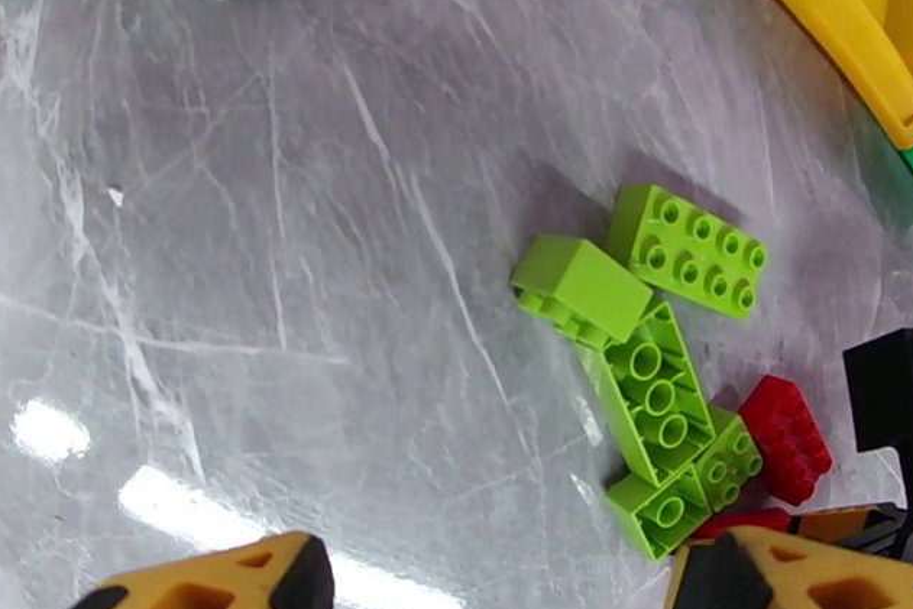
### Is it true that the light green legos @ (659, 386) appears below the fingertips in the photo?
no

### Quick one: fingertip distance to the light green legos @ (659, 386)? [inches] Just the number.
5.1

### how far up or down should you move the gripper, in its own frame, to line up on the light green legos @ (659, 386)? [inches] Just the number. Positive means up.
-2.1

